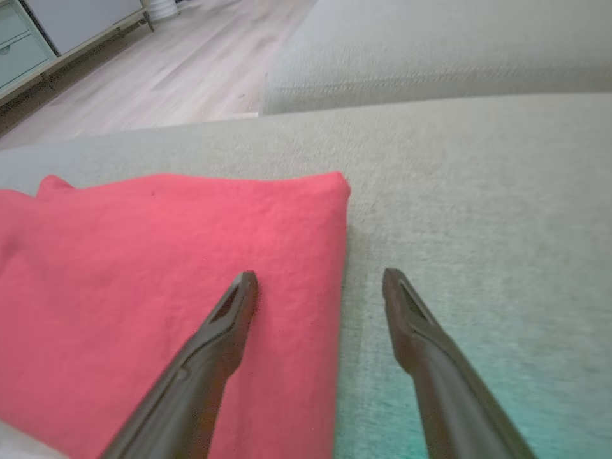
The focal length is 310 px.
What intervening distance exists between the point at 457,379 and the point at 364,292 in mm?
68

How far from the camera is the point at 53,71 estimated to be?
7.118 feet

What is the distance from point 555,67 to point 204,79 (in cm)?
150.1

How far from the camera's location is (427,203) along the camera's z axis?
0.534 feet

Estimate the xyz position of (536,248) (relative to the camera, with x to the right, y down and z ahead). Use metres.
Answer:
(0.100, 0.008, 0.131)

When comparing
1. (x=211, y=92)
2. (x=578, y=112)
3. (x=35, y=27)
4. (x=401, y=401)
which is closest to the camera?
(x=401, y=401)

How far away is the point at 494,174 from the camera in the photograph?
0.560 feet

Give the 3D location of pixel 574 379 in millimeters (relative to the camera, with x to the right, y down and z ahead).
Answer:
(89, 49, 95)

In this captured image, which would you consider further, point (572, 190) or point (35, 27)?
point (35, 27)

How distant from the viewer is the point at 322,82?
0.42 metres

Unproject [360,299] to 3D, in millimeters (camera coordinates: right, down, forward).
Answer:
(23, 30, 130)

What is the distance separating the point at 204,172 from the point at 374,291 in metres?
0.16

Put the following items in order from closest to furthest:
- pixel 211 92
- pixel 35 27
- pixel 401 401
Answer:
pixel 401 401
pixel 211 92
pixel 35 27

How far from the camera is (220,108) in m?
1.27

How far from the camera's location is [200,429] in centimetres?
6.3

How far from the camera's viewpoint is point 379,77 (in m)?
0.40

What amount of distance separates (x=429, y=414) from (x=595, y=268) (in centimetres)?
10.8

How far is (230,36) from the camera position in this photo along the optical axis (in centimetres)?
198.1

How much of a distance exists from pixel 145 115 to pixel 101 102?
17.56 inches

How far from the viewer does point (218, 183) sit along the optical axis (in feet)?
0.46

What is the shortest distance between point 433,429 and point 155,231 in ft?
0.39

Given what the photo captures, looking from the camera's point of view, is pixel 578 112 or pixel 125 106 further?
pixel 125 106
